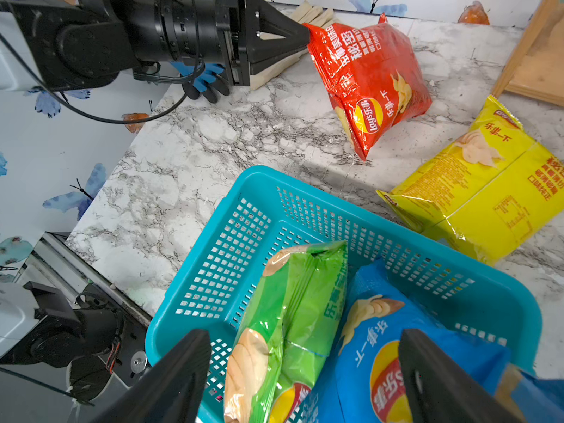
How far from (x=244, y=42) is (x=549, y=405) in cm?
34.0

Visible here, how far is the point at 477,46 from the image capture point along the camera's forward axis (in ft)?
1.327

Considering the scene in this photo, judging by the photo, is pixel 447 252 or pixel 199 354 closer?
pixel 199 354

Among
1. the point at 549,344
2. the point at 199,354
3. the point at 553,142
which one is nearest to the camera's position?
the point at 199,354

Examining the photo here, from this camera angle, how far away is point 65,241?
0.576 m

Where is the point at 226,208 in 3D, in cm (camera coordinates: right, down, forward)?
(-7.3, -0.4, 32.7)

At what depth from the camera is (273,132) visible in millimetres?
477

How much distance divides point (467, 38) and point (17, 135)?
875mm

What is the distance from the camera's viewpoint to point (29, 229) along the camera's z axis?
0.553 m

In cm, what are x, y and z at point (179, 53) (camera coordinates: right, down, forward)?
(-10.6, -15.4, 25.3)

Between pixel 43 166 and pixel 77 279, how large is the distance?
24.1cm

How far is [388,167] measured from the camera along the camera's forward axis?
15.09 inches

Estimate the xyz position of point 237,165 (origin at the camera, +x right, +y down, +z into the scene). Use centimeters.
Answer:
(-8.6, -8.5, 47.8)

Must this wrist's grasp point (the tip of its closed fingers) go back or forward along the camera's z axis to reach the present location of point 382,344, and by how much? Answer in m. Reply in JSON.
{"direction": "forward", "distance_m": 0.050}

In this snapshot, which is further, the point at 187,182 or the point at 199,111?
the point at 199,111

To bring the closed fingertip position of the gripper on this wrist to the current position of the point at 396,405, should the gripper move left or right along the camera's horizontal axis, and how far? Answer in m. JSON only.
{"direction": "right", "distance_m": 0.052}

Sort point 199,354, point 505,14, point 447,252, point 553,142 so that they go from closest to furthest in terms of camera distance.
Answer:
point 199,354, point 447,252, point 553,142, point 505,14

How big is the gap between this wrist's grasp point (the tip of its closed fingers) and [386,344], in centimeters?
7.9

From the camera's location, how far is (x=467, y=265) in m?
0.219

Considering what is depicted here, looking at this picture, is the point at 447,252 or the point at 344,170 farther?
the point at 344,170

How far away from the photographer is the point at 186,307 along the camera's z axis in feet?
1.072

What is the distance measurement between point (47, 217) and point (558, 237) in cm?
93.5

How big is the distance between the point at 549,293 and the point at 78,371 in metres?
0.677

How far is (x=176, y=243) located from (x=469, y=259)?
0.453m

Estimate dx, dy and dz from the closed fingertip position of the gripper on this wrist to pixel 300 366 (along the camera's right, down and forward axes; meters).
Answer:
(0.006, 0.049, 0.067)

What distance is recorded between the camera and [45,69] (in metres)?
0.189

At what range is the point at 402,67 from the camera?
276 millimetres
